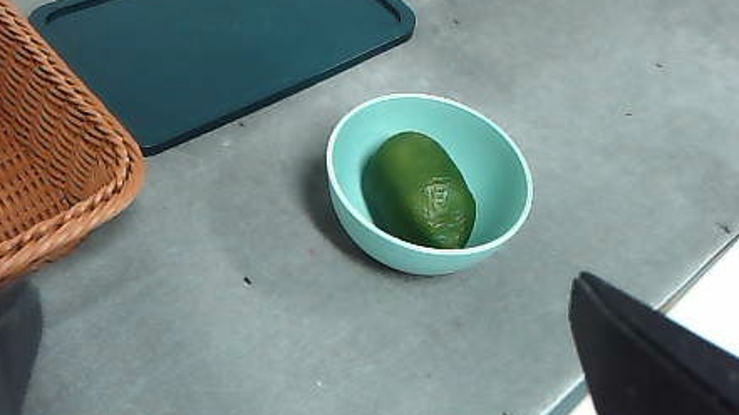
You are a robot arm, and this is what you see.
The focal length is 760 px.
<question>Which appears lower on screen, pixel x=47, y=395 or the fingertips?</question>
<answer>pixel x=47, y=395</answer>
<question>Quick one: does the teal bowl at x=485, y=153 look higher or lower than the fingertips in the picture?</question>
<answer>higher</answer>
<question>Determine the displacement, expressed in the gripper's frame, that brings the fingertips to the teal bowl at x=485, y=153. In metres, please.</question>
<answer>right: 0.108 metres / down: 0.116 metres / forward: 0.329 metres</answer>
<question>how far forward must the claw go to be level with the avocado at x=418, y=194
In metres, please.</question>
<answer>about 0.289 metres</answer>
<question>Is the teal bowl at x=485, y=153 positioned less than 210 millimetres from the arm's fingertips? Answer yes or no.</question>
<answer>no</answer>
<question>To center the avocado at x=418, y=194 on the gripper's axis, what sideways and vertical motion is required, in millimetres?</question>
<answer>right: 62 millimetres / down: 125 millimetres</answer>
